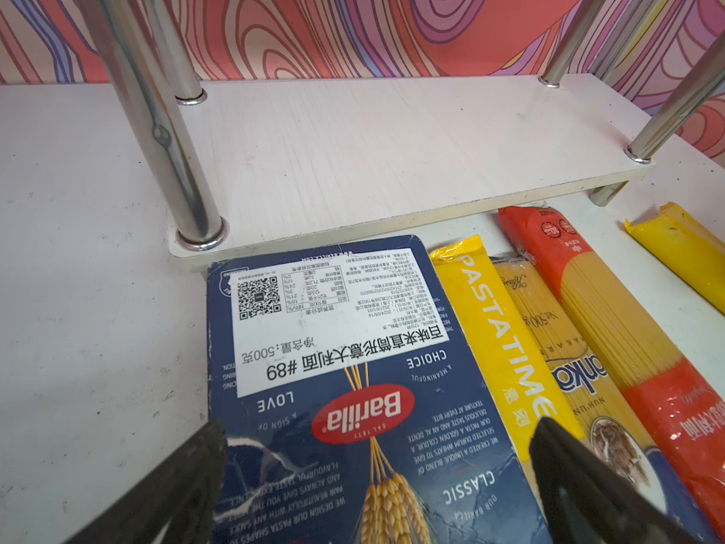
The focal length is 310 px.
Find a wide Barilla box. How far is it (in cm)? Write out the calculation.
Position in the image: (351, 403)
Edge pixels: (209, 396), (487, 389)
Size in pixels = sqrt((487 - 209)**2 + (396 - 389)**2) = 278 px
Physical size ~ 14.2 cm
Distance from the camera = focal length * physical size / size in pixels = 310 * 14.2 / 278 = 15.8 cm
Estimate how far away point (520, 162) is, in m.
0.315
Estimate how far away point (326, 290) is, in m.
0.182
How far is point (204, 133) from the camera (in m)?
0.263
